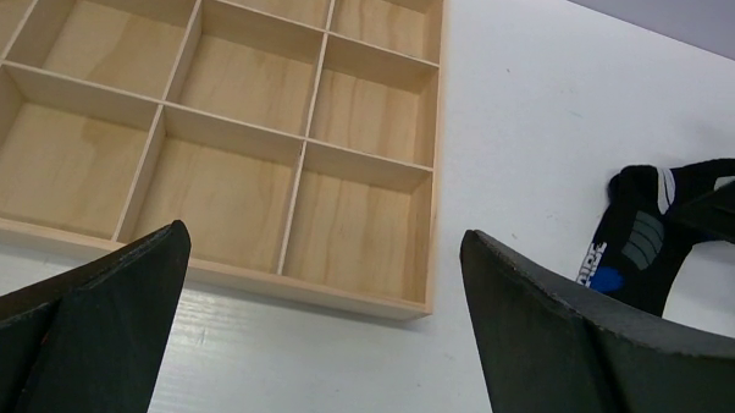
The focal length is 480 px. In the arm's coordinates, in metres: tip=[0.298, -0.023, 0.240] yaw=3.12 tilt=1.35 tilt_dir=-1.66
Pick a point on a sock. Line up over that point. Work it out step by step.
Sock: pixel (639, 251)
Going straight down, the gripper lands at: (245, 338)
Gap right in the picture: about 0.360 m
Gap up in the picture: about 0.095 m
Picture right, in the arm's axes = (cos(yaw), sin(yaw)) = (cos(3.12), sin(3.12)) = (-1.000, 0.022)
Picture up, in the arm's axes = (-sin(yaw), cos(yaw)) = (-0.022, -1.000)
Move = gap right * picture right + gap up * picture up = 0.360 * (-1.000, 0.022) + 0.095 * (-0.022, -1.000) = (-0.362, -0.087) m
New position = tip + move = (0.298, -0.023) + (-0.362, -0.087) = (-0.064, -0.110) m
Distance to move = sqrt((-0.362)^2 + (-0.087)^2) = 0.372 m
Lined up before the move (within 0.02 m)? 0.372 >= 0.02, so no
